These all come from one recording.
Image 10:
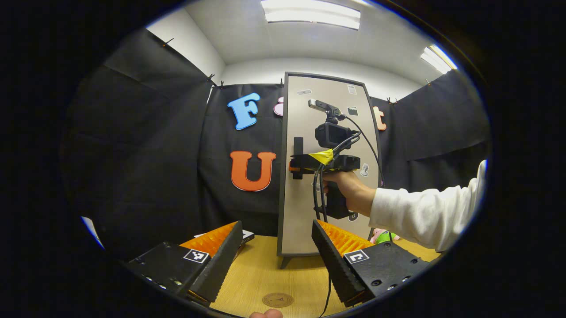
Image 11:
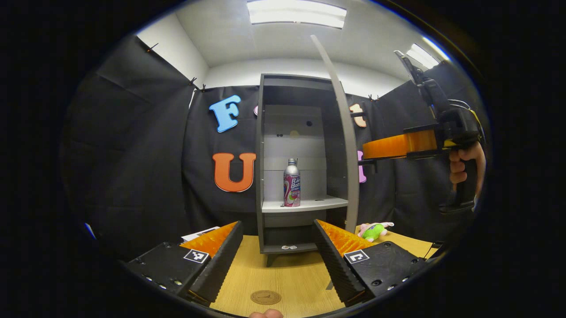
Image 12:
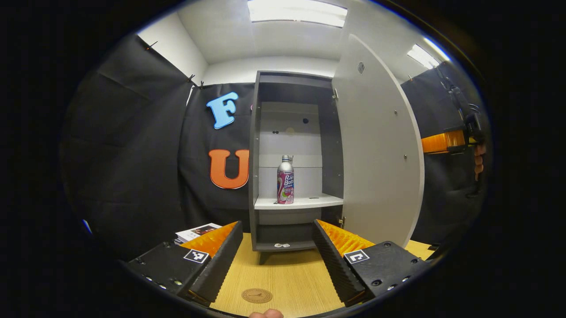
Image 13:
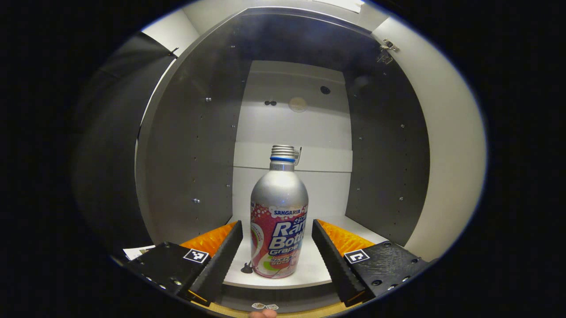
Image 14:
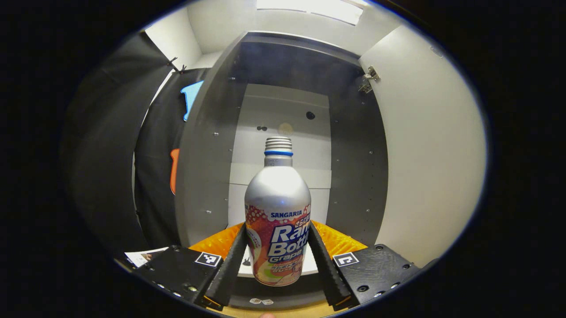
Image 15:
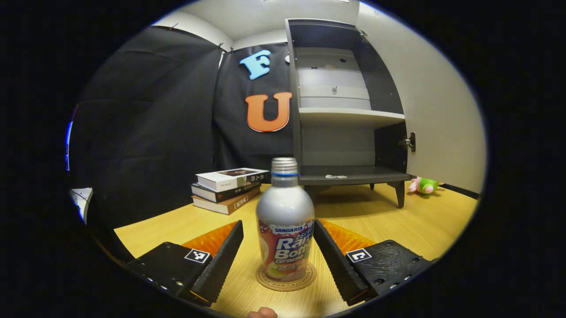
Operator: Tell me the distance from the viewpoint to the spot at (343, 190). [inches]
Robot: 22.7 inches
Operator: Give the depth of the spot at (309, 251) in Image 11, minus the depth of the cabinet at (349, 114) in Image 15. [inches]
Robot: 9.6 inches
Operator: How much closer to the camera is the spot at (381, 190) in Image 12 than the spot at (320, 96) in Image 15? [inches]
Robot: 11.0 inches
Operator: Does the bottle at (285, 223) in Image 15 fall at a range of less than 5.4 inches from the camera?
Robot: Yes
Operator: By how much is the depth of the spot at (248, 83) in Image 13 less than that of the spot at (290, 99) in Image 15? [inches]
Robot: 15.6 inches
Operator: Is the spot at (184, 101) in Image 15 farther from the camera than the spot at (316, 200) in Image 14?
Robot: Yes
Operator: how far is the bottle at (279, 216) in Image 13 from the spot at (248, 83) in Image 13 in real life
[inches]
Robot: 16.6 inches
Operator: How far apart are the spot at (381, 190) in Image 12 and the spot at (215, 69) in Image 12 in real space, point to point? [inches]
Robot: 98.8 inches
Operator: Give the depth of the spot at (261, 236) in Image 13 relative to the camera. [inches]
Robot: 4.7 inches
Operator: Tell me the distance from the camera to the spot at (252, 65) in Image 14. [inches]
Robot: 13.7 inches
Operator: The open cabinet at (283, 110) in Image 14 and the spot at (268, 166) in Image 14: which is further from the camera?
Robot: The open cabinet at (283, 110) in Image 14
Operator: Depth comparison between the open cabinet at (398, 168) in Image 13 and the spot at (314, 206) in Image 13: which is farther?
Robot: The spot at (314, 206) in Image 13
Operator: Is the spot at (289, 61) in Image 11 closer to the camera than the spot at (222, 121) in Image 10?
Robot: No
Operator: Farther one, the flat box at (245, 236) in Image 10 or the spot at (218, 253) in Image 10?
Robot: The flat box at (245, 236) in Image 10
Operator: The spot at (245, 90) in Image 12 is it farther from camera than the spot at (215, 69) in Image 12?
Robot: No
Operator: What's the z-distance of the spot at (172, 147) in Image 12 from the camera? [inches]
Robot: 29.3 inches
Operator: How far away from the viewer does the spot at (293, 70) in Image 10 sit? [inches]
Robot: 62.3 inches
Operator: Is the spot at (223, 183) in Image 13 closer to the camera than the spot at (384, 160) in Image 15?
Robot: Yes
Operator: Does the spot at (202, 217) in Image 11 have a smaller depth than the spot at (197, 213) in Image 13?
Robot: No
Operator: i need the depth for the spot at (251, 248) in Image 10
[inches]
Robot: 23.4 inches
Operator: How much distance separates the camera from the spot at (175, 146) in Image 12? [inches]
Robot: 30.4 inches
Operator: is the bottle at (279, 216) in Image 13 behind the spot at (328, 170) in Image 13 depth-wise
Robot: No
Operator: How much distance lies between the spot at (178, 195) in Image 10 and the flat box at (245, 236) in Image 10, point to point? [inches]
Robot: 19.6 inches
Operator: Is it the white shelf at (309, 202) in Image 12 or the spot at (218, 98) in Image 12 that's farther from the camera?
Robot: The spot at (218, 98) in Image 12
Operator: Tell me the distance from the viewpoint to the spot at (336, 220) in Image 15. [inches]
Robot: 13.3 inches
